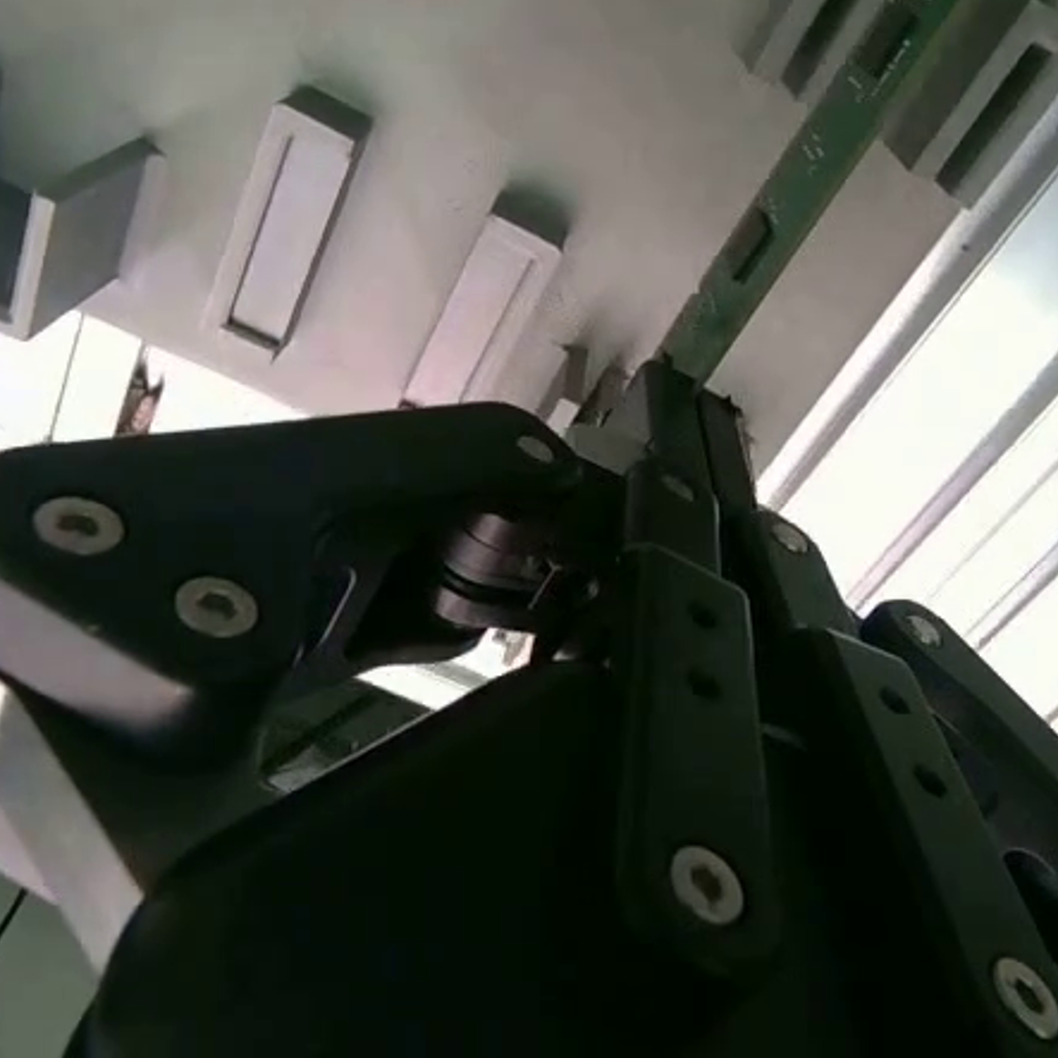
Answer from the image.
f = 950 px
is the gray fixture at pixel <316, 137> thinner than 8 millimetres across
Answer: no
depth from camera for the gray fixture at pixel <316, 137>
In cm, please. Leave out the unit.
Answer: 19.1
